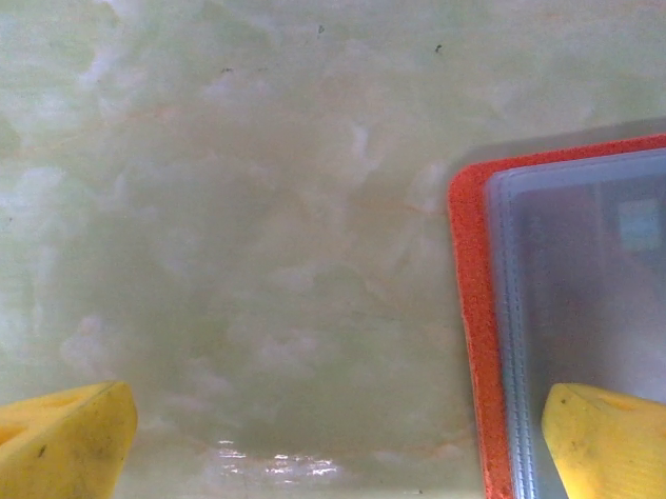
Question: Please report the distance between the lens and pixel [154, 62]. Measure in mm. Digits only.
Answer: 100

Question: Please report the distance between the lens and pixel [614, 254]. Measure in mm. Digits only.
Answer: 97

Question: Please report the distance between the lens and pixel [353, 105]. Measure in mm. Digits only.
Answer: 99

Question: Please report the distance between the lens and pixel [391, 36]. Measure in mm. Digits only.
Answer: 99

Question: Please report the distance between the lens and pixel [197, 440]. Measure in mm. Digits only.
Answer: 103

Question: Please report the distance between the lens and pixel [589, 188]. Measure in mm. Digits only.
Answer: 96

